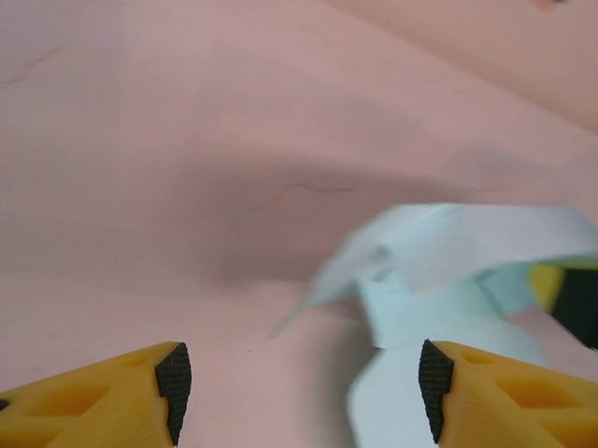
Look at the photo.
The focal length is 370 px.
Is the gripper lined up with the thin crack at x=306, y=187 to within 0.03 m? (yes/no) No.
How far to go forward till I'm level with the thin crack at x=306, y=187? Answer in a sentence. Ignoring sideways offset, the thin crack at x=306, y=187 is ahead of the fingertips along the tool axis by 0.245 m.
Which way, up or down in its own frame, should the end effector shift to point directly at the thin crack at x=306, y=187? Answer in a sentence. In the end effector's frame, the vertical direction toward the thin crack at x=306, y=187 is down.
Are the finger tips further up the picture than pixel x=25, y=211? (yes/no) No.
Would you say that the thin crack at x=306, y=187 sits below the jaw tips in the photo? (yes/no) No.
